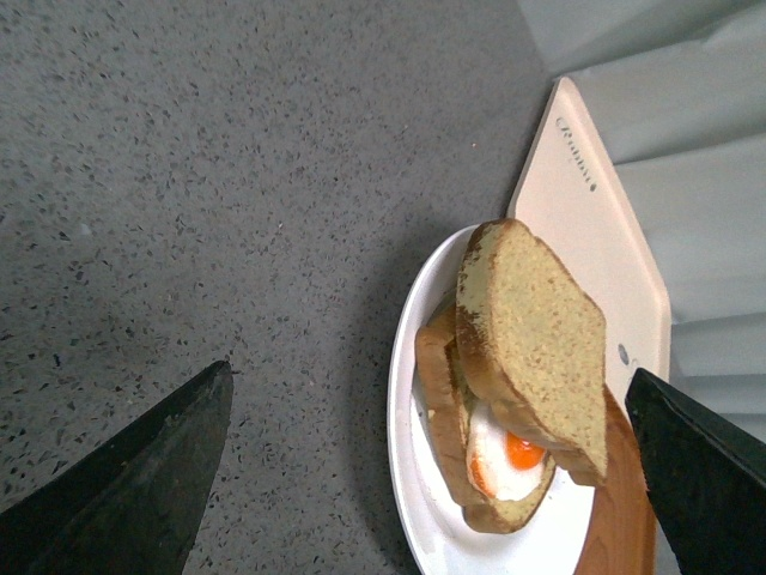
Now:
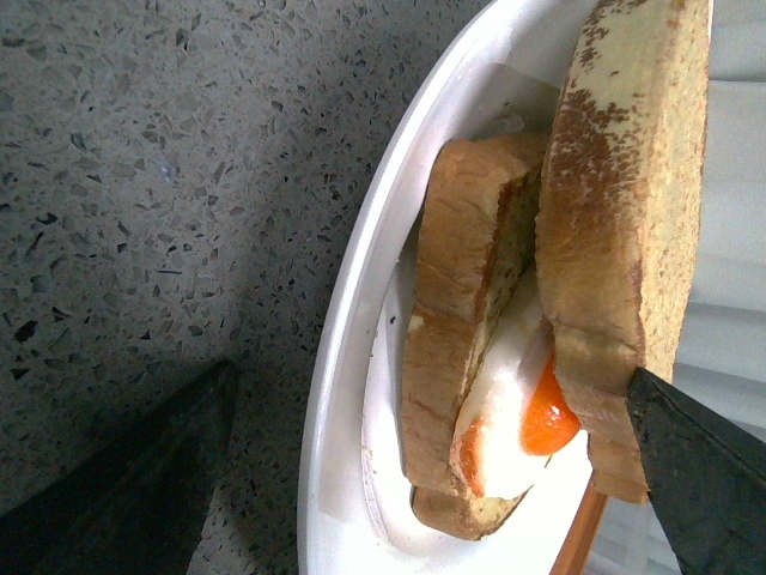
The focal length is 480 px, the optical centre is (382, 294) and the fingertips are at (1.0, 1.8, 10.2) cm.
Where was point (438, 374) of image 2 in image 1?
[450, 436]
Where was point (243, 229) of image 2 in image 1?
[342, 395]
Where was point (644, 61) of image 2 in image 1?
[481, 289]
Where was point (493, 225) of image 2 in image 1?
[447, 363]
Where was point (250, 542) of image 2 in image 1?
[380, 545]
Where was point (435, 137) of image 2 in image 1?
[412, 329]
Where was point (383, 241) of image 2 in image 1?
[401, 381]
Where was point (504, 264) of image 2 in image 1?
[461, 376]
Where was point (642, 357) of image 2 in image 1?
[529, 406]
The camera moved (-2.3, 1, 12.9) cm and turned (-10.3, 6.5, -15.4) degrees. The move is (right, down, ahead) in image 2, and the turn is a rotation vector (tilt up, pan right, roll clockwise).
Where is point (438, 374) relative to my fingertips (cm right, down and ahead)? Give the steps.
In image 1: (450, 436)
Lens distortion: small
Without the rotation = (450, 436) rotated by (10.3, -6.5, 15.4) degrees = (367, 351)
Shift in x = 367 - 438 = -71 px
Pixels from centre = 367 - 382 = -15 px
Depth = (focal length × move right - pixels from centre × move ahead) / shift = (480 × (-2.3) - (-15) × 12.9) / (-71) = (-1104 - (-193.5)) / (-71) = -910.5 / (-71) = 12.8 cm
Right of the camera = (x - centre x) × depth / focal length = (438 - 382) × 12.8 / 480 = 1.5 cm
Down from the camera = (y - centre y) × depth / focal length = (374 - 294) × 12.8 / 480 = 2.1 cm
Offset = (right, down, depth) - fingertips = (1.5, 2.1, 12.8) - (1.0, 1.8, 10.2) = (0.5, 0.3, 2.6) cm
Between the fingers? no
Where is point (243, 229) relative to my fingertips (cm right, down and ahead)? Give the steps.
In image 1: (342, 395)
Lens distortion: small
Without the rotation = (342, 395) rotated by (10.3, -6.5, 15.4) degrees = (274, 288)
Shift in y = 288 - 229 = 59 px
Pixels from centre = 288 - 294 = -6 px
Depth = (focal length × move down - pixels from centre × move ahead) / shift = (480 × 1 - (-6) × 12.9) / 59 = (480 - (-77.4)) / 59 = 557.4 / 59 = 9.4 cm
Right of the camera = (x - centre x) × depth / focal length = (243 - 382) × 9.4 / 480 = -2.7 cm
Down from the camera = (y - centre y) × depth / focal length = (229 - 294) × 9.4 / 480 = -1.3 cm
Offset = (right, down, depth) - fingertips = (-2.7, -1.3, 9.4) - (1.0, 1.8, 10.2) = (-3.7, -3.1, -0.8) cm
Between the fingers? no
